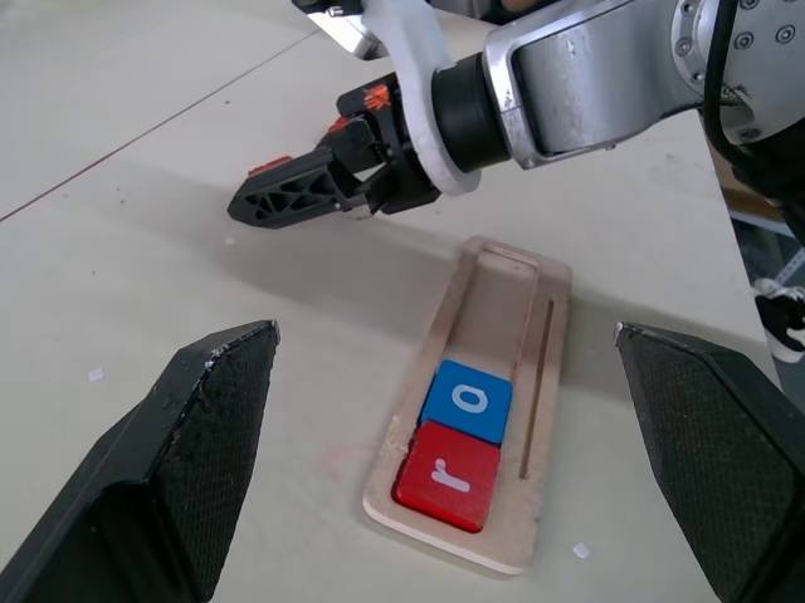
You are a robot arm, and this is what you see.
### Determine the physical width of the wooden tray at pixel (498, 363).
6.1cm

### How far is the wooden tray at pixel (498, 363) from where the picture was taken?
21.9cm

